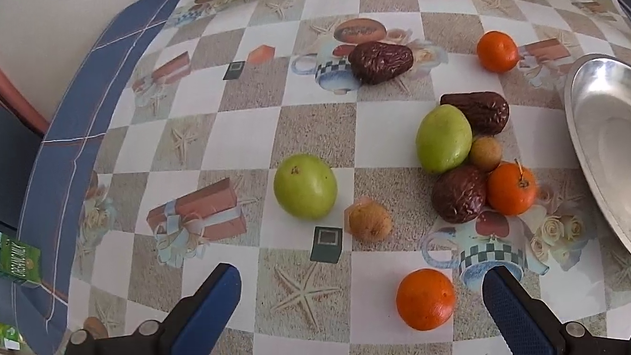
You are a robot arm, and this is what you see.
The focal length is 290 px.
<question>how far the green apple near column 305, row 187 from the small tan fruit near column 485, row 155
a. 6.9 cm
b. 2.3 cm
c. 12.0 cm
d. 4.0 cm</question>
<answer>c. 12.0 cm</answer>
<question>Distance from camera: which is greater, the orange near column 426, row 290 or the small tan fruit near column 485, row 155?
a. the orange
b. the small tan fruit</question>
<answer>b. the small tan fruit</answer>
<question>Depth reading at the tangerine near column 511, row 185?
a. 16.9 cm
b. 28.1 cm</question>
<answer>a. 16.9 cm</answer>
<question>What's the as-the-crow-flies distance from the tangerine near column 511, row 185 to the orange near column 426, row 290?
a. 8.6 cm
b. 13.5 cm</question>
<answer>a. 8.6 cm</answer>
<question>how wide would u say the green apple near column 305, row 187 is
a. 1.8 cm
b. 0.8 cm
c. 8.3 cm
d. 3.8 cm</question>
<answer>d. 3.8 cm</answer>
